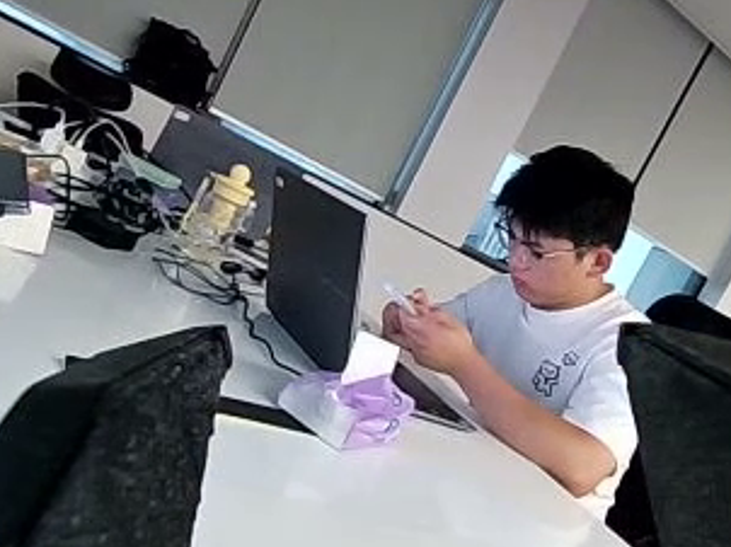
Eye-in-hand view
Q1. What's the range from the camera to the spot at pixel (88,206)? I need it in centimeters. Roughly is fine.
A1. Roughly 120 centimeters.

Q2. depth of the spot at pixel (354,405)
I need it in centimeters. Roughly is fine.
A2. Its depth is about 74 centimeters.

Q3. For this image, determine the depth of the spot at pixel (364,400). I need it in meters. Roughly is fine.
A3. Looks like 0.75 meters.

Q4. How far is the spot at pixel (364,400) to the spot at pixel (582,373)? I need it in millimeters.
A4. Roughly 544 millimeters in a straight line.

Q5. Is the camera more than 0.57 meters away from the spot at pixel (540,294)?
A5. Yes

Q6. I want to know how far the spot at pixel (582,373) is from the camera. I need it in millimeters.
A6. Maybe 1160 millimeters.

